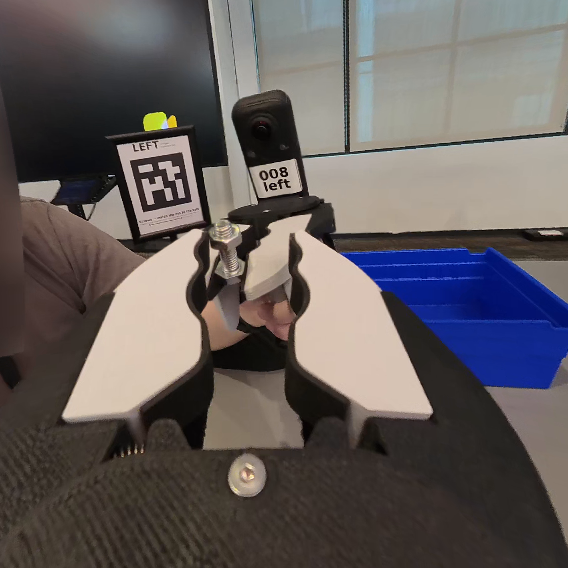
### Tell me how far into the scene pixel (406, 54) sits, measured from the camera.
7.9 ft

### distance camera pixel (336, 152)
9.1 ft

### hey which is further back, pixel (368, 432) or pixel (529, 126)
Pixel (529, 126)

